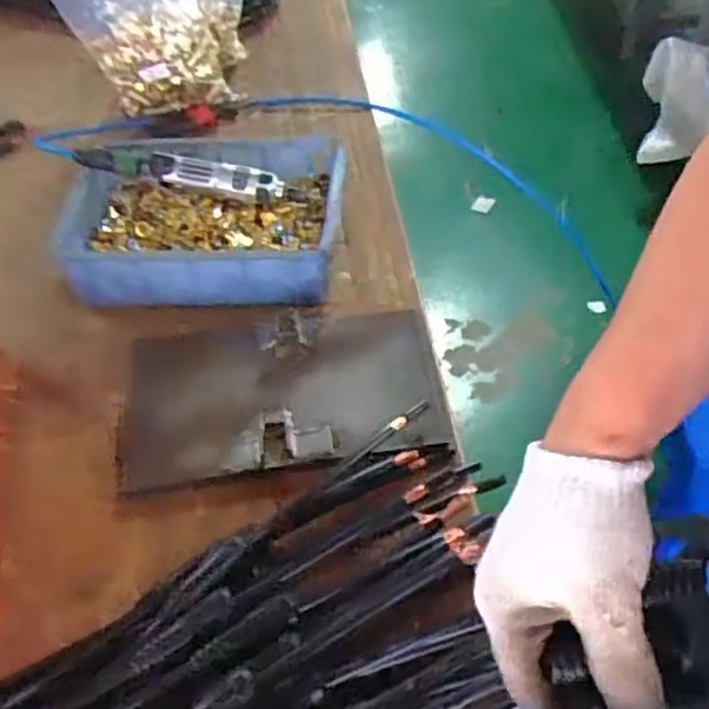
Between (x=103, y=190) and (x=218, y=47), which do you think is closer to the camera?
(x=103, y=190)

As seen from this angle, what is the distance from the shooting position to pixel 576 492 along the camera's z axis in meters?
0.357

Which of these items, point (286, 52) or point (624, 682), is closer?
point (624, 682)

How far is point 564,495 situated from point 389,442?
12.48 inches

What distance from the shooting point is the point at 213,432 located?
0.701 m

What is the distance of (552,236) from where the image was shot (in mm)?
2024

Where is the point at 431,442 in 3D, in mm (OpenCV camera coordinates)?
(70, 80, 677)

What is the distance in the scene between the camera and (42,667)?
21.30 inches

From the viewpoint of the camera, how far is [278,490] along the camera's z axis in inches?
25.58

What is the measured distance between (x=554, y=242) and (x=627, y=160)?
60.4 centimetres

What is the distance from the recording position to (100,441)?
2.374 ft

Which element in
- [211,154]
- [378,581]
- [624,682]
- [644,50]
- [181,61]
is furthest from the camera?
[644,50]

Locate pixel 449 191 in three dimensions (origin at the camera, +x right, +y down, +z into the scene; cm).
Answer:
(26.4, -45.5, 207.6)

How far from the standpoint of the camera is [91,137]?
3.279ft

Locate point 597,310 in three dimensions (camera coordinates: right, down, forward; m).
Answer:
(0.583, -0.106, 1.784)

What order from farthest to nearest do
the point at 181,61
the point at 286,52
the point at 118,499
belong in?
1. the point at 286,52
2. the point at 181,61
3. the point at 118,499

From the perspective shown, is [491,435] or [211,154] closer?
[211,154]

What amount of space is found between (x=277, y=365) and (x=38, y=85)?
699 mm

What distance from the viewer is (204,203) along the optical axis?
85.0cm

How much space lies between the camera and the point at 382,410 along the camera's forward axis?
694mm

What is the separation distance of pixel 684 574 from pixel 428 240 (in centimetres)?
169.7

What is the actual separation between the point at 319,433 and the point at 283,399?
58 mm

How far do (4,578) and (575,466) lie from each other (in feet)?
1.606
